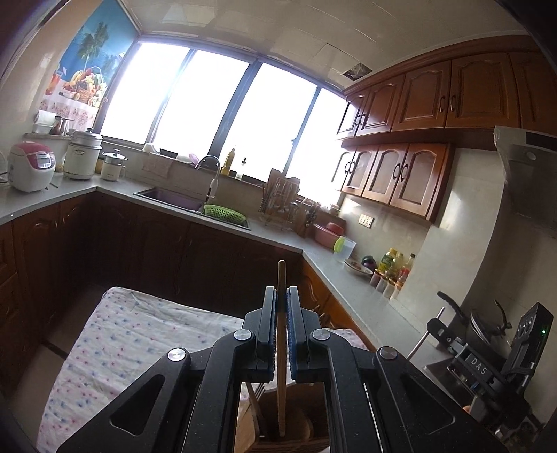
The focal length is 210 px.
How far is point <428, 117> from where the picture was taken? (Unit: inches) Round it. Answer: ~30 inches
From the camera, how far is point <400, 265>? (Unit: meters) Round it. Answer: ~1.20 meters
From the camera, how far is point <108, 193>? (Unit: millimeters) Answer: ~974 millimeters
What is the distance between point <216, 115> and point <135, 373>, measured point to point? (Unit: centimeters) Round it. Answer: ~188 centimeters
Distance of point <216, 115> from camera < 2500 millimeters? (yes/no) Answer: Yes
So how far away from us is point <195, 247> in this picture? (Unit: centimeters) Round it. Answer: ~119 centimeters
